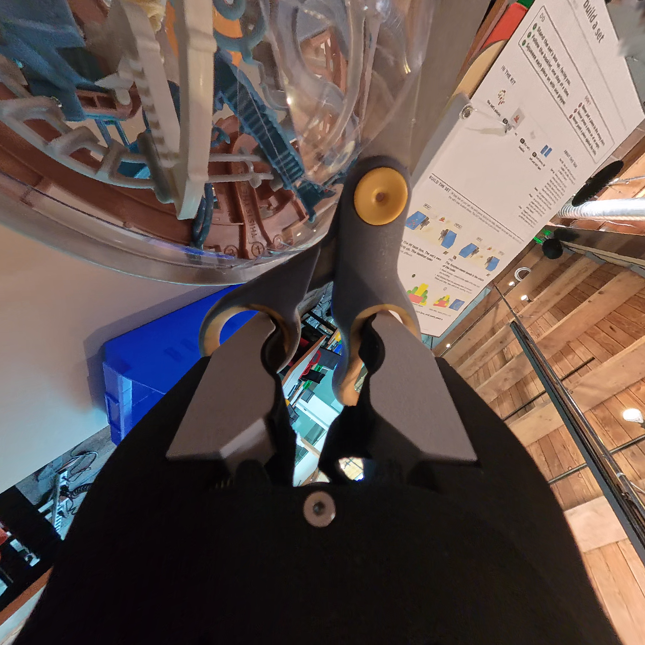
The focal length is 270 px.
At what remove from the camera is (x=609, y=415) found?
2.680 m

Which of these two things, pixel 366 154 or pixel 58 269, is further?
pixel 58 269

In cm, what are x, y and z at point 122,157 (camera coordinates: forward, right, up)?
(9.3, -6.8, 5.7)

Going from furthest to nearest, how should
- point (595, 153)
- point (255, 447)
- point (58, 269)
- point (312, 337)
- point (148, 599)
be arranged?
point (312, 337) → point (595, 153) → point (58, 269) → point (255, 447) → point (148, 599)

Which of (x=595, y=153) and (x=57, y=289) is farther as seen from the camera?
(x=595, y=153)

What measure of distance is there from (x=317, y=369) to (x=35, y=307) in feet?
15.861

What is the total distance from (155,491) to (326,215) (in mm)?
137

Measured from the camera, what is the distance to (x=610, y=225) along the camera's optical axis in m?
3.895

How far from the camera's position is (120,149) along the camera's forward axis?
0.311ft

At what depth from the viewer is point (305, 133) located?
78mm

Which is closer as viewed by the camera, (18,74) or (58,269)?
(18,74)

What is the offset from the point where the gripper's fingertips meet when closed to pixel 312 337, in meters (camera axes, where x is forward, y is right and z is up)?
(3.297, -0.127, -0.210)

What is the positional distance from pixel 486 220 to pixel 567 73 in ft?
0.560

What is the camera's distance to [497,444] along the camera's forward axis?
65 mm

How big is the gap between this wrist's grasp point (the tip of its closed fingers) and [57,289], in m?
0.241

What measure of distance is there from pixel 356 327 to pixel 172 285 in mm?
319

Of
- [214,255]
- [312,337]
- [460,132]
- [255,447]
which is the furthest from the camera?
[312,337]

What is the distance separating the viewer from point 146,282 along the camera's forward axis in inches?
12.23

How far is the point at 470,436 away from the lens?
67mm

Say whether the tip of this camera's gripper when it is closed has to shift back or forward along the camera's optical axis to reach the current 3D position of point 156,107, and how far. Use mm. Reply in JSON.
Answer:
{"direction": "back", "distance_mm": 81}

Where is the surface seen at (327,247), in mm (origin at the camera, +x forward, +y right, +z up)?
(101, 2, 28)

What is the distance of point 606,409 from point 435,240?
12.186 feet

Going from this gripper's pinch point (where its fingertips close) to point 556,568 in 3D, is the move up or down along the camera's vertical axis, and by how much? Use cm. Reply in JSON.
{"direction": "down", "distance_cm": 5.7}

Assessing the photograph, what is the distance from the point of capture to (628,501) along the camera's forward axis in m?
1.753

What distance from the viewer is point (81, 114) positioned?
8.6 centimetres

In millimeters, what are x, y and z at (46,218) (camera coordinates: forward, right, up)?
(90, -92, 35)

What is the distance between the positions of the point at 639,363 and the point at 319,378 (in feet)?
12.350
